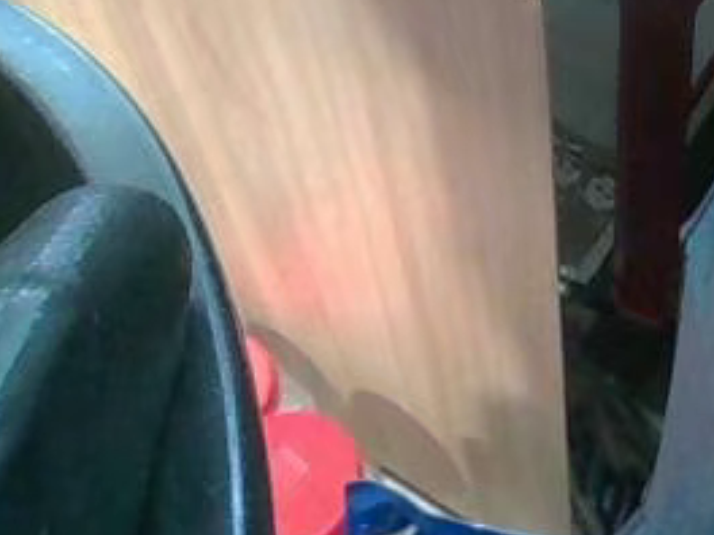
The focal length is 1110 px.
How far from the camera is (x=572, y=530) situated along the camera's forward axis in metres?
0.772

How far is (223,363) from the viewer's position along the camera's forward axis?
10.2 cm

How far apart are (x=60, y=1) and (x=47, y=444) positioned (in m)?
0.729

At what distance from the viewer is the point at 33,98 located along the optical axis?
14.7 centimetres

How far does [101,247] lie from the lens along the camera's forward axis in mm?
84

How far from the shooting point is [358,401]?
86.8cm

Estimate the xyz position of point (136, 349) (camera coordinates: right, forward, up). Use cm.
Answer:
(-1.7, 8.8, -0.6)

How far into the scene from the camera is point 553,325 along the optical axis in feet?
2.036

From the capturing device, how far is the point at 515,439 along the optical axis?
73.4cm

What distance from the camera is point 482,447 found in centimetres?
77.7

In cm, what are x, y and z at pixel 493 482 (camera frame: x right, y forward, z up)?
(9.8, 80.2, -15.1)

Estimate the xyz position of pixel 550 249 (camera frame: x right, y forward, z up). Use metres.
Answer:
(0.101, 0.572, 0.009)

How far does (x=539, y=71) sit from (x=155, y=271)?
404 mm

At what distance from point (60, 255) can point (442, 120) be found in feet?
1.577

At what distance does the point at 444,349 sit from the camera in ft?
2.371
